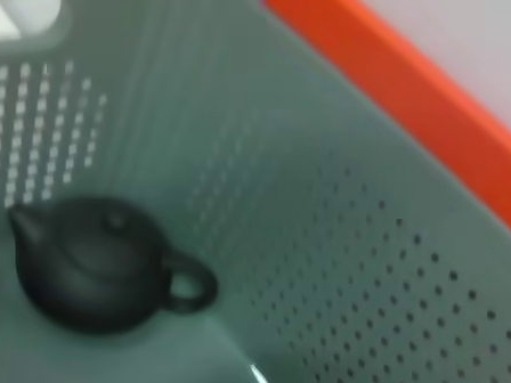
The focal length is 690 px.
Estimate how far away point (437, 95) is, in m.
0.245
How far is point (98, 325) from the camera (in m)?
0.339
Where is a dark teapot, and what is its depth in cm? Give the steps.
Pixel: (97, 265)
Opposite edges: (19, 274), (183, 254)
Apparent span = sqrt((183 - 19)^2 + (274 - 254)^2) = 165 px
True span ≈ 8.7 cm
Distance from the camera = focal length * true span / apparent span = 690 * 8.7 / 165 = 36.4 cm
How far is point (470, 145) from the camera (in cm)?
24.3
